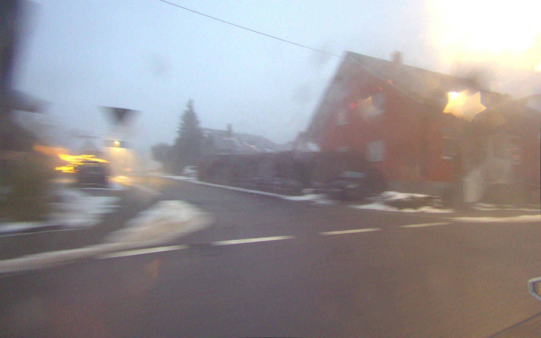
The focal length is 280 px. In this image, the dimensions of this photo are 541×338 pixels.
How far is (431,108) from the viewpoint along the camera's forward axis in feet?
49.1

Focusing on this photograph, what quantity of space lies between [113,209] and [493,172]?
1738cm

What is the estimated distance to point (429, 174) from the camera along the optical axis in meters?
14.8

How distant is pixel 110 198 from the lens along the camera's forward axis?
9.69m

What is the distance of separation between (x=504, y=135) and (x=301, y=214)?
13.6 m

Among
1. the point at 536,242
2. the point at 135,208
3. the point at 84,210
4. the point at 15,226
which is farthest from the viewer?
the point at 135,208

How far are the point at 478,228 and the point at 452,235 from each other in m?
1.71

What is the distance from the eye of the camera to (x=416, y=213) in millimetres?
9801

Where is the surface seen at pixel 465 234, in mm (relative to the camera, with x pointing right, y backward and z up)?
(4720, -6803, -1490)

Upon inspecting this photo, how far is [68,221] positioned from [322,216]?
640cm

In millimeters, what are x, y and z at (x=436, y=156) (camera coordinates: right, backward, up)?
(8876, -15006, 741)

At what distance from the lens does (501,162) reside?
14754mm

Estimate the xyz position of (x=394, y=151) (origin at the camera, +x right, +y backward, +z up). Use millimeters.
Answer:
(7031, -15983, 1077)

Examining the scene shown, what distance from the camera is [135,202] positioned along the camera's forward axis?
8.72 m

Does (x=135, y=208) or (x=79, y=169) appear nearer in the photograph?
(x=135, y=208)

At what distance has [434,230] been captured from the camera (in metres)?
7.11

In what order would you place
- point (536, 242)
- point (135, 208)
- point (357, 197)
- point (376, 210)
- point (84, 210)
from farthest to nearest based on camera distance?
point (357, 197) > point (376, 210) > point (135, 208) > point (84, 210) > point (536, 242)

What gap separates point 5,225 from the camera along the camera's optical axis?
556cm

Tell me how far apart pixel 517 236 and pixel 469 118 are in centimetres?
1200

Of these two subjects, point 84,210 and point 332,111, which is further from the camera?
point 332,111

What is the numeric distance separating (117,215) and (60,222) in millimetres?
1223

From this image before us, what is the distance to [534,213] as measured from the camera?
34.1ft
